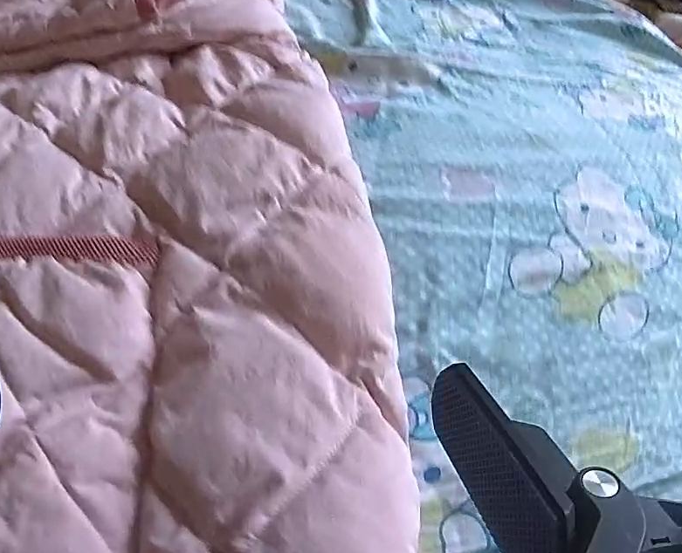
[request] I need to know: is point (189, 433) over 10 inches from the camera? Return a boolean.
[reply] false
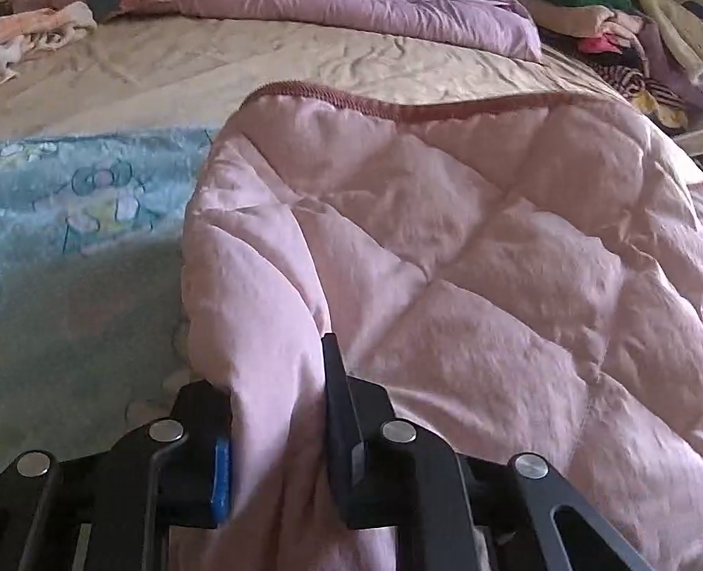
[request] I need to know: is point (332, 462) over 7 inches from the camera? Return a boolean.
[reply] false
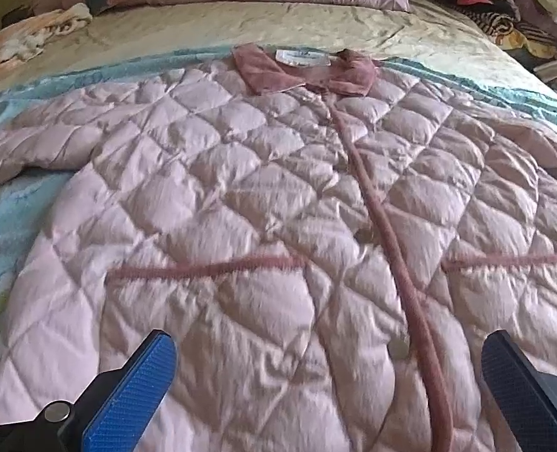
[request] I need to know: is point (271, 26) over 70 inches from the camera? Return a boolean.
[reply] false
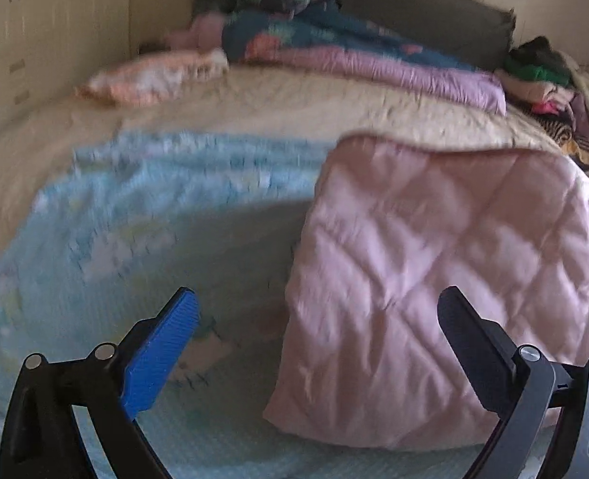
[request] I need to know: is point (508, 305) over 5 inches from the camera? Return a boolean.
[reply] true
